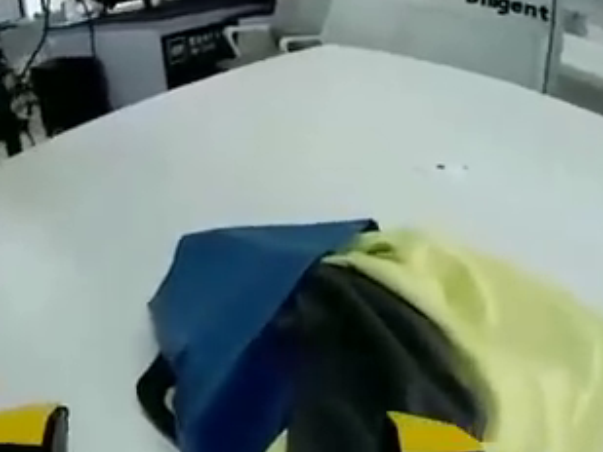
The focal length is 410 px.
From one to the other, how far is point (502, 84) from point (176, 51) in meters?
1.694

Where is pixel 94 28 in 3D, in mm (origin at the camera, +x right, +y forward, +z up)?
(-1169, 2016, 1200)

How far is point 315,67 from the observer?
2.687 ft

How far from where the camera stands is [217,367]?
0.166 metres

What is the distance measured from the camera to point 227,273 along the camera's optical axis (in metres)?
0.225

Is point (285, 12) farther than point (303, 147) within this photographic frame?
Yes

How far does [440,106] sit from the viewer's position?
0.645 metres

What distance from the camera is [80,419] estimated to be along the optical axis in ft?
0.609

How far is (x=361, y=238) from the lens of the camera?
0.964 ft

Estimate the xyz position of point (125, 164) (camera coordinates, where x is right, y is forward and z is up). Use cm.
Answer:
(-19.8, 43.5, 7.1)

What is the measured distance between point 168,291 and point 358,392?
0.460 ft

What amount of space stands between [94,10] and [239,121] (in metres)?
2.544

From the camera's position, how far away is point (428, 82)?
77.3 centimetres

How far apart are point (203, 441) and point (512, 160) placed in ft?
1.605

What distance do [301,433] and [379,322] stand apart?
0.209 feet

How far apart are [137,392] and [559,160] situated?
1.914 ft

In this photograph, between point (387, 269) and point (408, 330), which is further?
point (387, 269)

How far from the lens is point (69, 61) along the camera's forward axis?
2121mm

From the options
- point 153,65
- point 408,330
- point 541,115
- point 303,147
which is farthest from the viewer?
point 153,65

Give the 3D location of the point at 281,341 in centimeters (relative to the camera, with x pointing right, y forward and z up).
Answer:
(-0.8, 18.9, -5.5)

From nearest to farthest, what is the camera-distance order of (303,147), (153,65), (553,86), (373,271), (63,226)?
1. (373,271)
2. (63,226)
3. (303,147)
4. (553,86)
5. (153,65)

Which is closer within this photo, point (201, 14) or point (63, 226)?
point (63, 226)

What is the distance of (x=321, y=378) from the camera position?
182mm
